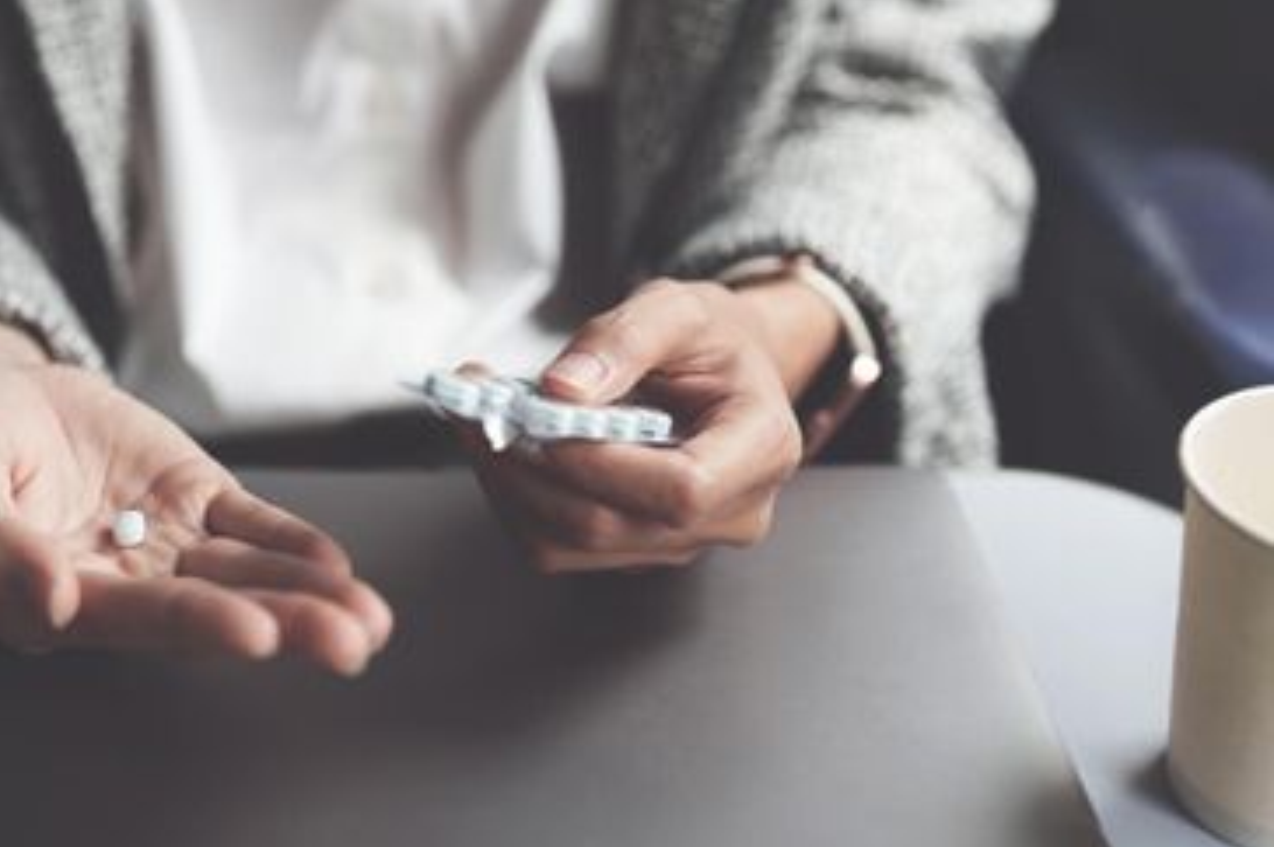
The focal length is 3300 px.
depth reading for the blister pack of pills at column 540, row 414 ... 997 mm
